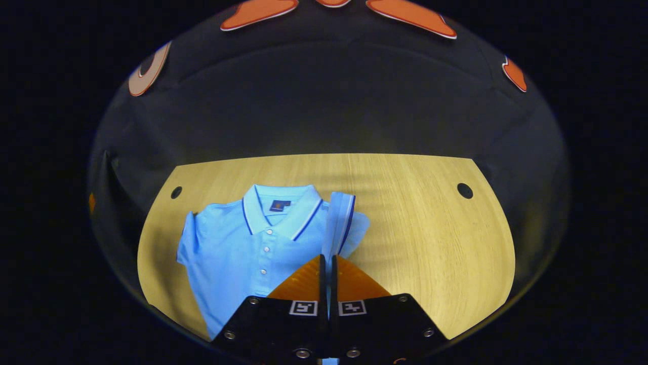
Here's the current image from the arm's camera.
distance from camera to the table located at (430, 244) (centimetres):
23.7
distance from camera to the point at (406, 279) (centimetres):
20.2
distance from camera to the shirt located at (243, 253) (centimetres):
24.5
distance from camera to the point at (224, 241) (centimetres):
26.1
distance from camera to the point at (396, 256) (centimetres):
23.3
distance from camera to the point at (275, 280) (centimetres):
20.6
